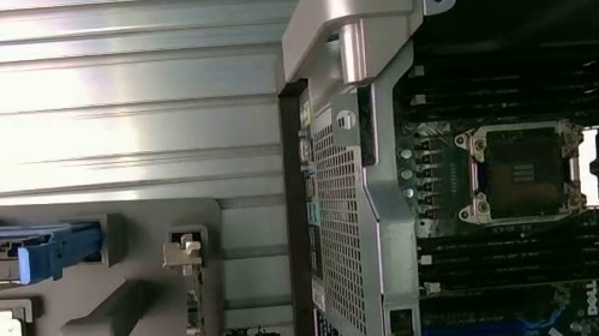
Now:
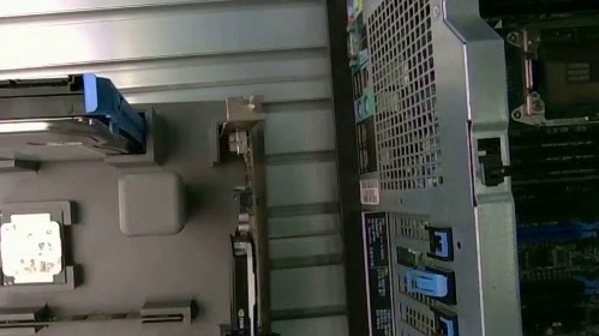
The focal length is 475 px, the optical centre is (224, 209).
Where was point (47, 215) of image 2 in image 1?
[9, 313]
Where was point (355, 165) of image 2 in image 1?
[308, 262]
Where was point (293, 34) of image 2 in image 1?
[249, 132]
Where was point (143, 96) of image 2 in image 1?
[103, 193]
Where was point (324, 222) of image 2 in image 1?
[279, 314]
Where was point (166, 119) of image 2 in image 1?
[125, 216]
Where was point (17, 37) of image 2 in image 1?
out of view
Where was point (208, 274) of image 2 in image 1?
out of view
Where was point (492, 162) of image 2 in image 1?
[404, 333]
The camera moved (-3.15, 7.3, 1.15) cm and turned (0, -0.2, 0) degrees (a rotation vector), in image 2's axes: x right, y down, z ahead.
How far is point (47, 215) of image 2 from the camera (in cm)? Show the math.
Match in image 1: (9, 313)
Lens distortion: small
Corrected for the turn = (9, 313) rotated by (0, 0.2, 0) degrees = (11, 313)
Shift in y = 313 - 215 = 98 px
Pixels from centre = 313 - 209 = 104 px
Depth = (focal length * move down - pixels from centre * move ahead) / shift = (475 * 7.3 - 104 * 1.15) / 98 = (3467.5 - 119.6) / 98 = 3347.9 / 98 = 34.2 cm
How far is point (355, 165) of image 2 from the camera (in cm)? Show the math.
Match in image 1: (308, 262)
Lens distortion: small
Corrected for the turn = (308, 262) rotated by (0, 0.2, 0) degrees = (310, 262)
Shift in y = 262 - 165 = 97 px
Pixels from centre = 262 - 209 = 53 px
Depth = (focal length * move down - pixels from centre * move ahead) / shift = (475 * 7.3 - 53 * 1.15) / 97 = (3467.5 - 60.95) / 97 = 3406.55 / 97 = 35.1 cm
